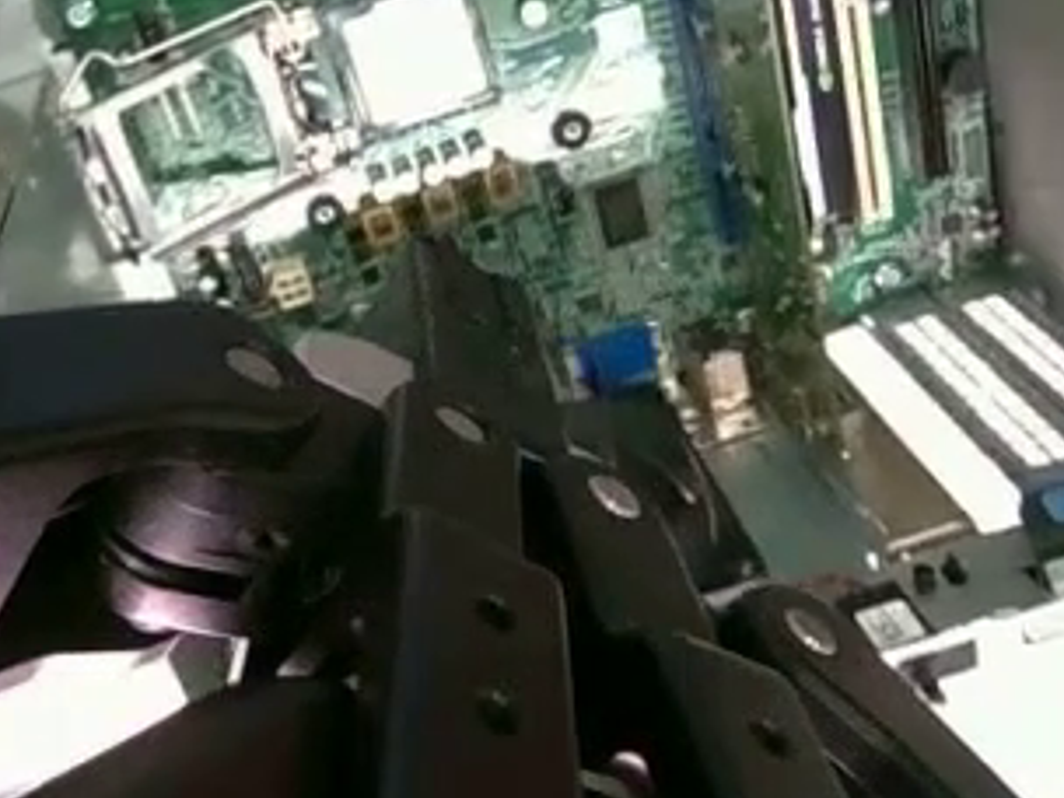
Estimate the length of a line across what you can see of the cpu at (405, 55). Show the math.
Physical span ≈ 3.4 cm
Endpoints: (352, 72), (472, 34)
Span in the image = √((472 - 352)² + (72 - 34)²) = 126 px
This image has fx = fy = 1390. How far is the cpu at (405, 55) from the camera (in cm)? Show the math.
Distance from the camera = focal length · physical span / span in the image = 1390 · 3.4 / 126 = 37.5 cm
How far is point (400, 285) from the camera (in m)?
0.158
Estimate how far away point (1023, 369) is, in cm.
39.0
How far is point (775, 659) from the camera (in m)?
0.117
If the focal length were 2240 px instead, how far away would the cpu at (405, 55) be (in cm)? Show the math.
Distance from the camera = focal length · physical span / span in the image = 2240 · 3.4 / 126 = 60.4 cm
